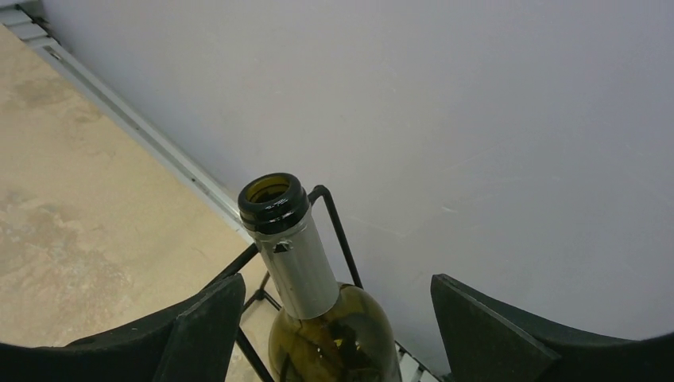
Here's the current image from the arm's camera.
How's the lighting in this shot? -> a bit dim, but clear enough to see
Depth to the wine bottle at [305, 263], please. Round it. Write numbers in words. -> six inches
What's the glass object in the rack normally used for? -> holding wine
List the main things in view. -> open green glass bottle, black wire rack, gripper fingers, pale wall, tan floor
